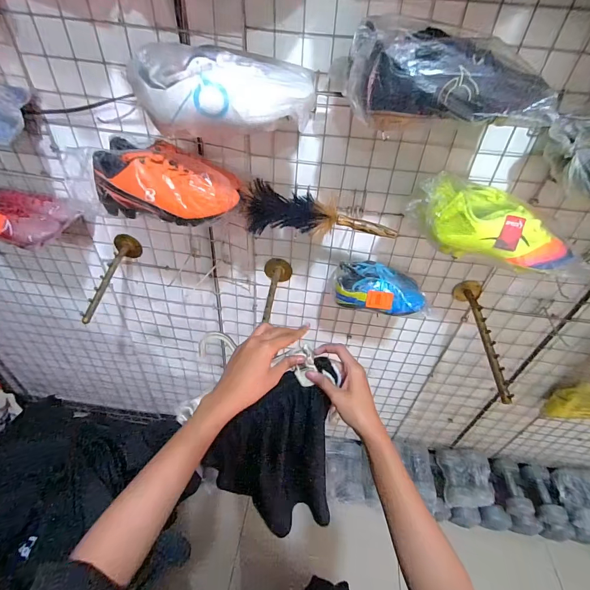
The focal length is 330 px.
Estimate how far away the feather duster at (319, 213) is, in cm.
64.4
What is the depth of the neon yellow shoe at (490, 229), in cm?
57.9
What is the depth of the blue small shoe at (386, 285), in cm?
75.4
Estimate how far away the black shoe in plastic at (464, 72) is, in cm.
44.7
